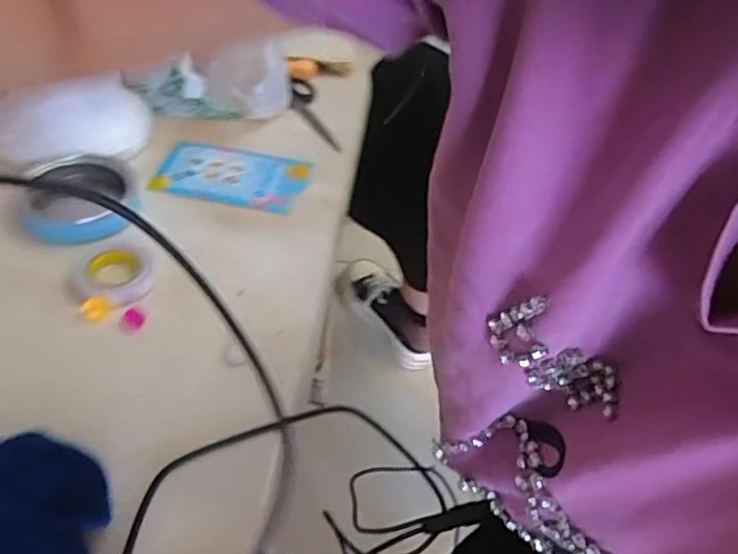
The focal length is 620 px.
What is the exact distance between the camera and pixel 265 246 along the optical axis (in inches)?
21.85

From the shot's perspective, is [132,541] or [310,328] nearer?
[132,541]

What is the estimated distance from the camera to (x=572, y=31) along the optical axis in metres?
0.179

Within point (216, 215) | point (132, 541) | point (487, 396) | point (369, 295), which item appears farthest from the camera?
point (369, 295)

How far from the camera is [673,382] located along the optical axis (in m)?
0.216

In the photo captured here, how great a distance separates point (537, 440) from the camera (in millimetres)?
269

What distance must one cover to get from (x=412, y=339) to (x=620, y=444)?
81.5 cm

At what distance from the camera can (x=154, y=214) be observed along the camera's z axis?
552 millimetres

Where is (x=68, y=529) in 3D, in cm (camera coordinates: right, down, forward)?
(-16.0, 13.4, 32.6)

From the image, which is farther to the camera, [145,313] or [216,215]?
[216,215]

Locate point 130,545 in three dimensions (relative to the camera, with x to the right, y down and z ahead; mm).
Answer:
(-136, 152, 349)

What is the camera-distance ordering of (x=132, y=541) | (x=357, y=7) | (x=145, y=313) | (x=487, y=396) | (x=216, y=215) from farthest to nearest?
(x=216, y=215) > (x=145, y=313) > (x=132, y=541) > (x=487, y=396) > (x=357, y=7)

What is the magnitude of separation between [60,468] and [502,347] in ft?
0.890

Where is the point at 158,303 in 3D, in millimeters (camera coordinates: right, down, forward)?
(-162, 20, 473)

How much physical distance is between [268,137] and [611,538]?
1.819ft

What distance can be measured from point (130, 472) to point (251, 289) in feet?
0.587

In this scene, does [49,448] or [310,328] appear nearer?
[49,448]

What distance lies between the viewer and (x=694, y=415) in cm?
20.1

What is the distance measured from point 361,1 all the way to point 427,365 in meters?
0.859

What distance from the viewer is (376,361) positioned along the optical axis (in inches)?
41.85

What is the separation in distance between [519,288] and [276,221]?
381 mm

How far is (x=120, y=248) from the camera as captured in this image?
1.670 feet

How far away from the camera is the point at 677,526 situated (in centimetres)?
21.2
